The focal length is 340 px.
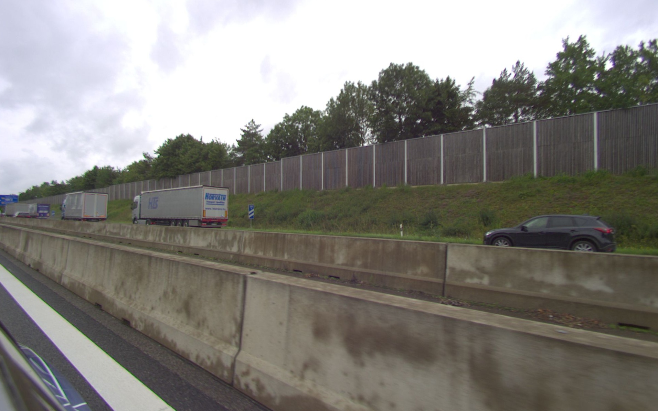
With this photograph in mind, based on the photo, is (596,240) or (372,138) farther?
(372,138)

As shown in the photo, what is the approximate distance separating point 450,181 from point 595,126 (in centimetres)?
1165

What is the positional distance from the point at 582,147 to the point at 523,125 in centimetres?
462

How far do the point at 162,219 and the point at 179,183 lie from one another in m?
39.6

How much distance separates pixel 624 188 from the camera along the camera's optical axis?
23373 millimetres

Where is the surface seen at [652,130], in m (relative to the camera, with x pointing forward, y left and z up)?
(24.37, -22.65, 5.08)

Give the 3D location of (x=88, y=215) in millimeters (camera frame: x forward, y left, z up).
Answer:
(38585, 27344, -1053)

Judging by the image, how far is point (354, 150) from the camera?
41.4 meters

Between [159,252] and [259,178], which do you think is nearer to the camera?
[159,252]

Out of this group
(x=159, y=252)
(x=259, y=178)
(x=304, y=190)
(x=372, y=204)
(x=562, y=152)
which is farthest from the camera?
(x=259, y=178)

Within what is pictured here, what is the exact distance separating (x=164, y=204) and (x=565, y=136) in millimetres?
36367

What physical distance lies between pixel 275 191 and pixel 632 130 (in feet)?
130

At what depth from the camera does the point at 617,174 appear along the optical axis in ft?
84.0

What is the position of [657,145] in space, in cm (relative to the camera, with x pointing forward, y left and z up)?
(2416, -2276, 405)

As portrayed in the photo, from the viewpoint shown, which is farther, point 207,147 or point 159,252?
point 207,147

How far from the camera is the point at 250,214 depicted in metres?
43.7

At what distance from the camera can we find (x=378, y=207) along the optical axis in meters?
33.9

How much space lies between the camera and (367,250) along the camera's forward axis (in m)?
7.02

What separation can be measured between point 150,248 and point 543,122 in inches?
1192

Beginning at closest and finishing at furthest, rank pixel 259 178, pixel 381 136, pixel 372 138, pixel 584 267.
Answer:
pixel 584 267 → pixel 381 136 → pixel 372 138 → pixel 259 178

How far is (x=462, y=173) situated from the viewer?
1294 inches

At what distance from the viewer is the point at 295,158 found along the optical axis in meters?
55.5

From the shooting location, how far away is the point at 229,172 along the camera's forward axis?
58948mm
